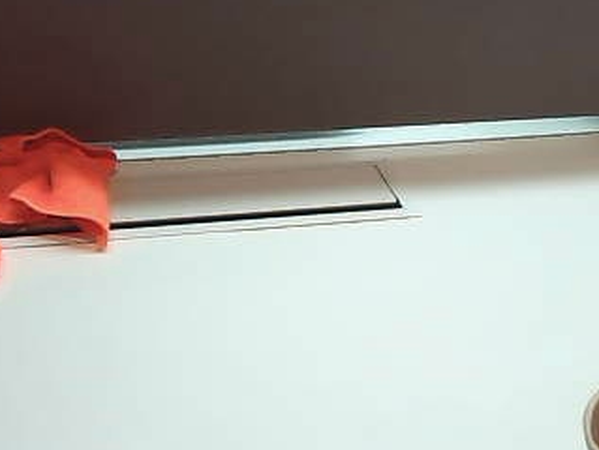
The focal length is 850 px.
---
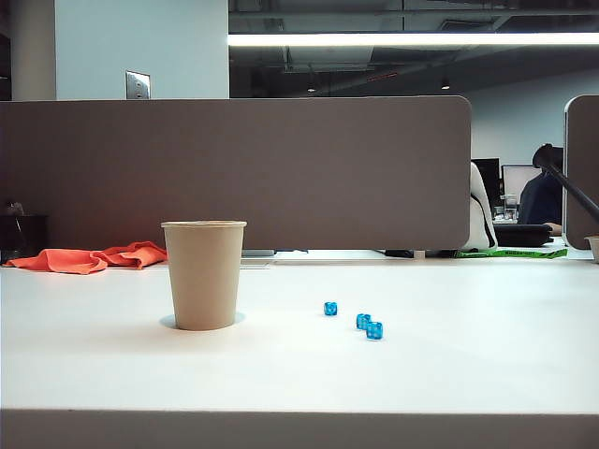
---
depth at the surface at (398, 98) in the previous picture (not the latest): 75.5 cm
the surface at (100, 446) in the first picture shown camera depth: 41.5 cm
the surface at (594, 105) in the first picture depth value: 78.6 cm
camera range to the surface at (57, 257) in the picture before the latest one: 59.2 cm
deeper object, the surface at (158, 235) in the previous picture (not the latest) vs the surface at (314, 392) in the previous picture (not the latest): the surface at (158, 235) in the previous picture (not the latest)
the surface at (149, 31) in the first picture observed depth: 69.9 cm
